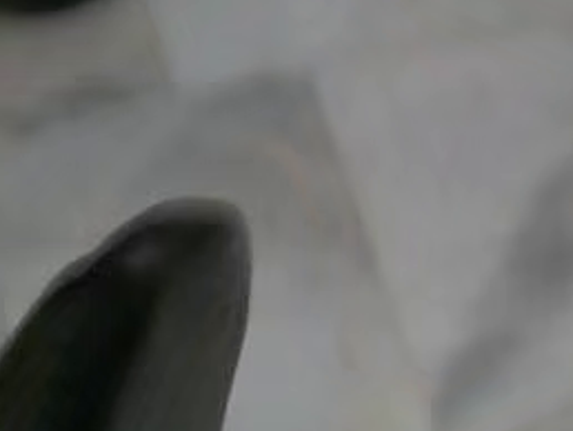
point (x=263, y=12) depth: 85.4cm
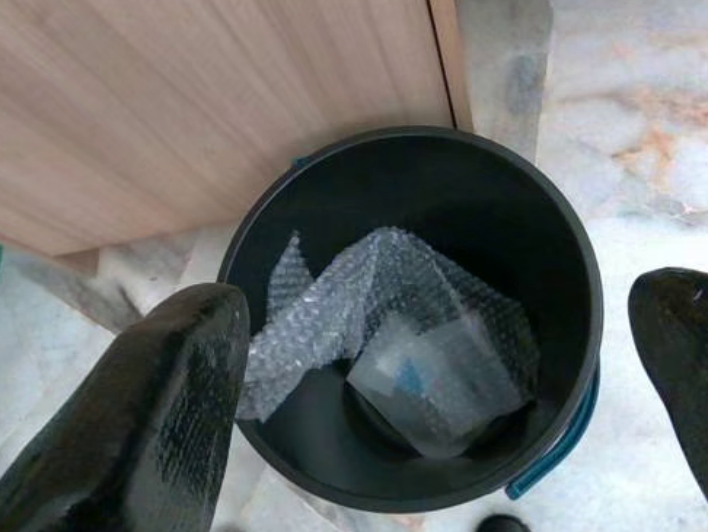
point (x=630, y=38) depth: 75.2cm
